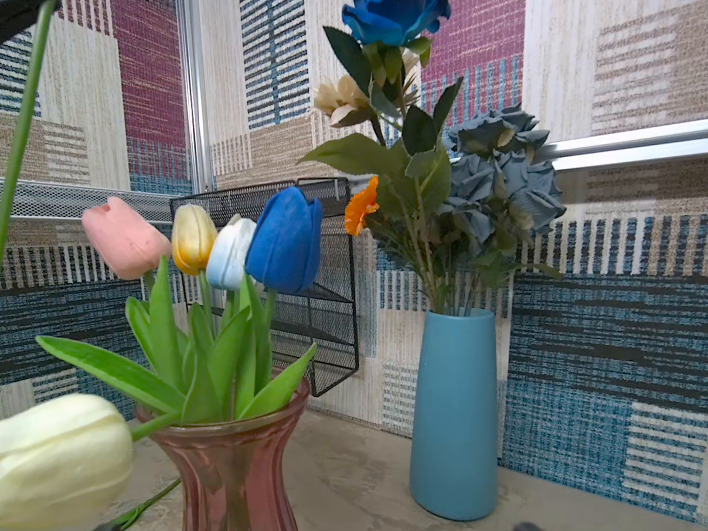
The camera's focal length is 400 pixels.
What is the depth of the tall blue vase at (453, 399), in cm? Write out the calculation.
True size ≈ 21.1 cm
Edges: (453, 316), (453, 519)
Apparent size = 519 - 316 = 203 px
Depth = focal length × true size / apparent size = 400 × 21.1 / 203 = 41.6 cm
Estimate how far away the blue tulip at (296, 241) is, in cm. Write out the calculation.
True size ≈ 3.1 cm
Edges: (255, 229), (321, 249)
Apparent size = √((321 - 255)² + (249 - 229)²) = 69 px
Depth = focal length × true size / apparent size = 400 × 3.1 / 69 = 18.0 cm
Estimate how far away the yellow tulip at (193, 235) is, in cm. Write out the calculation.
True size ≈ 4.6 cm
Edges: (187, 274), (199, 205)
Apparent size = √((199 - 187)² + (274 - 205)²) = 70 px
Depth = focal length × true size / apparent size = 400 × 4.6 / 70 = 26.3 cm
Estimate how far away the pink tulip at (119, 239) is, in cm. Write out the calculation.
True size ≈ 3.1 cm
Edges: (102, 257), (142, 218)
Apparent size = √((142 - 102)² + (257 - 218)²) = 56 px
Depth = focal length × true size / apparent size = 400 × 3.1 / 56 = 22.1 cm
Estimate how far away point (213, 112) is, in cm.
83.9
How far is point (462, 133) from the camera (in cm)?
44.0
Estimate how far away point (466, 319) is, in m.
0.410
